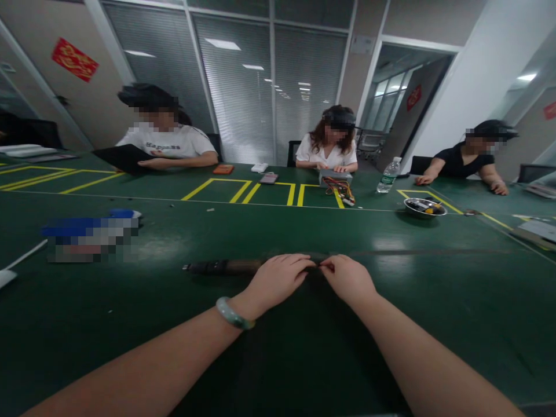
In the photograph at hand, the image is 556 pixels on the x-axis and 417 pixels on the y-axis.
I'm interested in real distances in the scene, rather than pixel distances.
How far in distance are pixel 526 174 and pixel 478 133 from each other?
1.472 metres

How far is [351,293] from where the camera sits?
0.952ft

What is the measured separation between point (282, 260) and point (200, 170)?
105.6 cm

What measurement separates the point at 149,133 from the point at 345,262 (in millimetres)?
1417

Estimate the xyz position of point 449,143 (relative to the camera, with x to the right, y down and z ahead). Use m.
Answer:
(2.194, -1.117, 1.875)

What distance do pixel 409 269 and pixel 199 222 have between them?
0.636 metres

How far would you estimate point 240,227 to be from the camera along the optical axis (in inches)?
23.00

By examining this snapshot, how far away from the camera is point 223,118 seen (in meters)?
2.810

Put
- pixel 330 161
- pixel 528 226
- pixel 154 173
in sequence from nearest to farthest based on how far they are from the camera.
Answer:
pixel 528 226 → pixel 154 173 → pixel 330 161

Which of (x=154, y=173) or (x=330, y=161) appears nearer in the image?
(x=154, y=173)

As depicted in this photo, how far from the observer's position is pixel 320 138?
107.2 cm

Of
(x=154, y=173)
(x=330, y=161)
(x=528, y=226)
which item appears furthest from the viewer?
(x=330, y=161)

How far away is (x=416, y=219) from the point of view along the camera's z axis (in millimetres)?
613

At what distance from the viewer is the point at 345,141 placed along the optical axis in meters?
1.059

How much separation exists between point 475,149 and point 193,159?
1.804 metres

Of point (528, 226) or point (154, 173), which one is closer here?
point (528, 226)

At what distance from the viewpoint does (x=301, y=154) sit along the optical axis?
120.6cm

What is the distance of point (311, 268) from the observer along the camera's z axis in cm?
39.4

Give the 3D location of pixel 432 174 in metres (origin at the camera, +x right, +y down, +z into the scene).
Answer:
(0.955, -0.284, 0.935)

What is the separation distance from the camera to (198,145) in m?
1.195

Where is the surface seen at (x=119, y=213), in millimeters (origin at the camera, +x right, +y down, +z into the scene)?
(-454, 18, 646)

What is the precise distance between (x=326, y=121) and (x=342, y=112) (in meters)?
0.113
